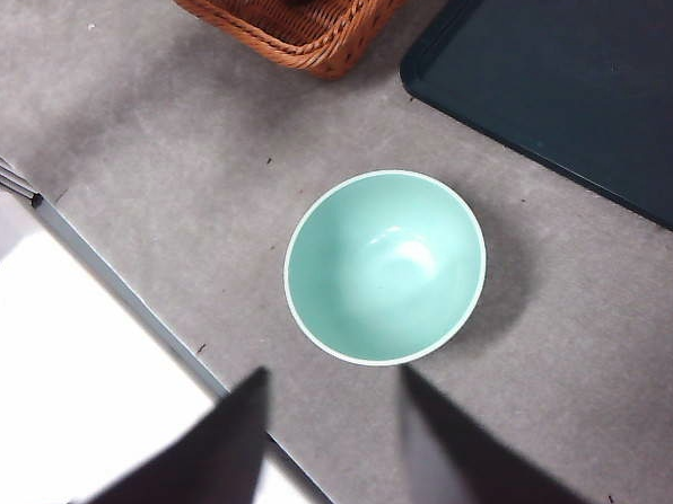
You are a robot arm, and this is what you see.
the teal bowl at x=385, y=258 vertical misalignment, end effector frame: down 5 cm
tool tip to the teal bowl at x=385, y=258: 23 cm
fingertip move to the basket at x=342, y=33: right 1 cm, up 9 cm, forward 28 cm
